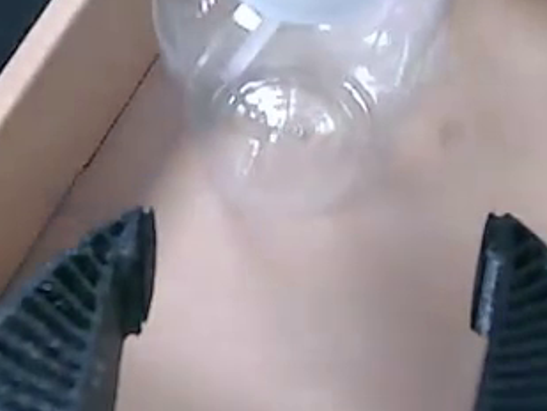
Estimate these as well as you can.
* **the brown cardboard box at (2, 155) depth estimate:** 147 mm.
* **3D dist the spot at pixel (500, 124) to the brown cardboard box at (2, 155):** 110 mm.
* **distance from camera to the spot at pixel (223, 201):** 186 mm.
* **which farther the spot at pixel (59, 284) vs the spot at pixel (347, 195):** The spot at pixel (347, 195).
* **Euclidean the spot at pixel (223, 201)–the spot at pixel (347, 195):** 28 mm.
